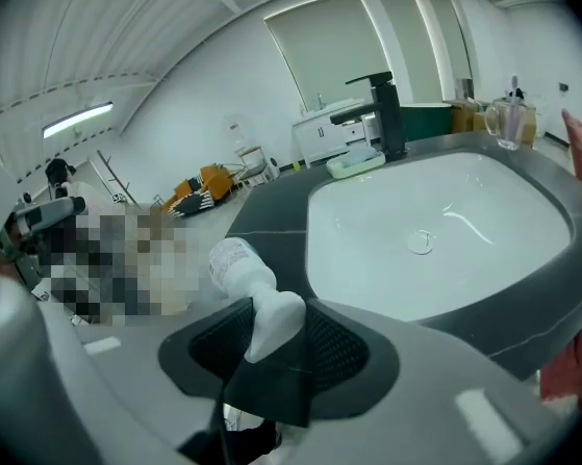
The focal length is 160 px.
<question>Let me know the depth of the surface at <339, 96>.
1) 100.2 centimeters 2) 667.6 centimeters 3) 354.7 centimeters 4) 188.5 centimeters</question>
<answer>4</answer>
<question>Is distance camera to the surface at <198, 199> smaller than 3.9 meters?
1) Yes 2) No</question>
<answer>1</answer>
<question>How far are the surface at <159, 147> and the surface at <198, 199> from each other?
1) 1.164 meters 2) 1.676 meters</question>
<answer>2</answer>
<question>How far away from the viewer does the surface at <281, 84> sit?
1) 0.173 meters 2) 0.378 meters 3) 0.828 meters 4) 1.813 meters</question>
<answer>4</answer>
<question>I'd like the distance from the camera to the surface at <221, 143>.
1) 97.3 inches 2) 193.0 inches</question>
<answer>1</answer>
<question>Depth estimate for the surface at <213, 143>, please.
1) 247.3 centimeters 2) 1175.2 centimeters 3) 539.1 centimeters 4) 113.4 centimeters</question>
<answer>1</answer>
